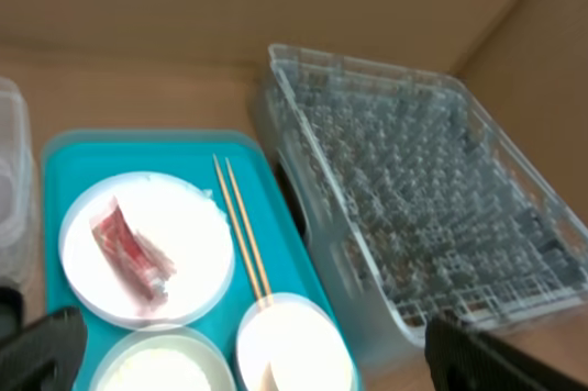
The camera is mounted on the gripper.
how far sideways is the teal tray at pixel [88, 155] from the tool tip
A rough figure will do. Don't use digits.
Left by nine inches.
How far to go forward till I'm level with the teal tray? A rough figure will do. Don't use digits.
Fifteen inches.
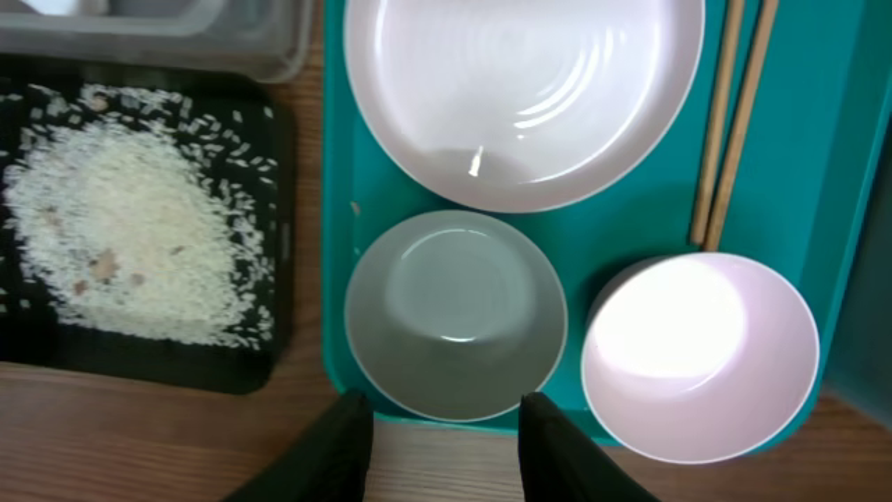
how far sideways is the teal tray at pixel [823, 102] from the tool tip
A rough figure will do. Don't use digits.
Right by eight inches.
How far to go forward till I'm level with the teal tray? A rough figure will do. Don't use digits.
Seven inches.
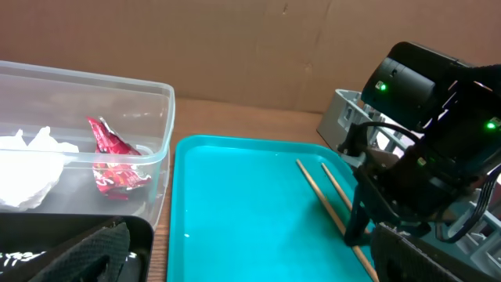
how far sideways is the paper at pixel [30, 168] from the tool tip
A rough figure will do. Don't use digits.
Left by seven inches.
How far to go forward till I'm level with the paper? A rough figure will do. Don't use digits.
Four inches.
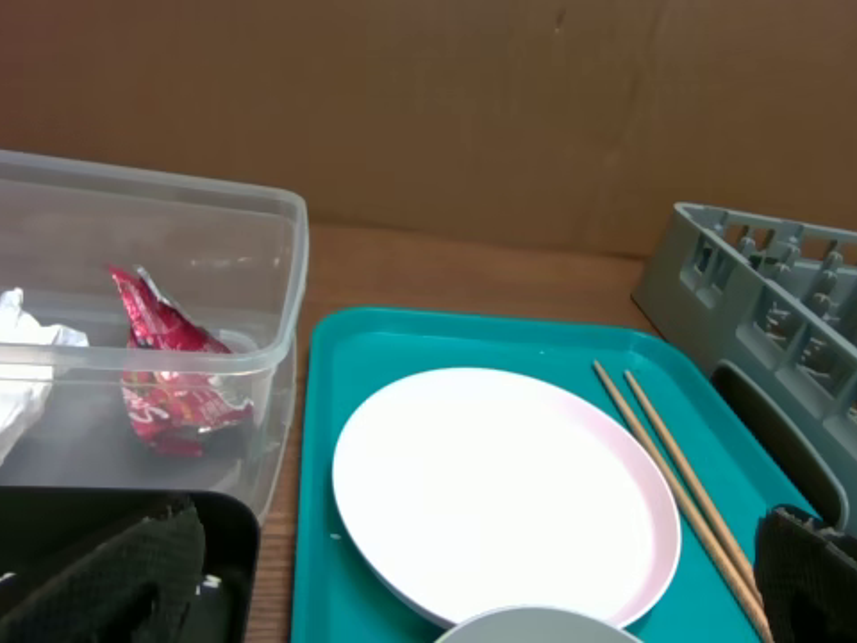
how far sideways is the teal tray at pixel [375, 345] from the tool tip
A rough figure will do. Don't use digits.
Left by three inches.
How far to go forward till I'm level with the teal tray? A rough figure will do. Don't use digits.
Twelve inches.
